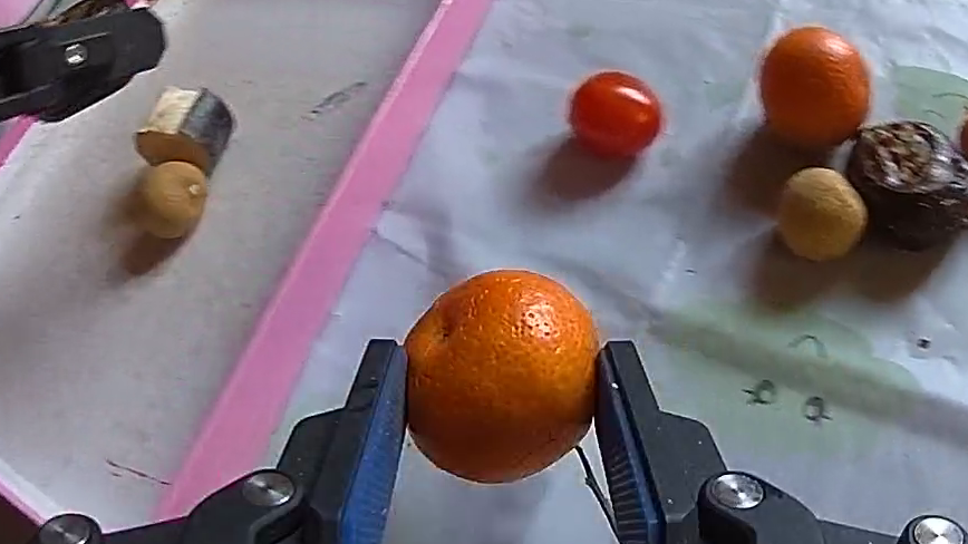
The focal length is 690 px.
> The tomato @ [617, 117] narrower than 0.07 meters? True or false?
True.
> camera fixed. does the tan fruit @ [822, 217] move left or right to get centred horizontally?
Left.
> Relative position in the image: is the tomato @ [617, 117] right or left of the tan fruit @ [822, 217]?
Left.
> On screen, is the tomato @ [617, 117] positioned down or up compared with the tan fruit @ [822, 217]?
Up.
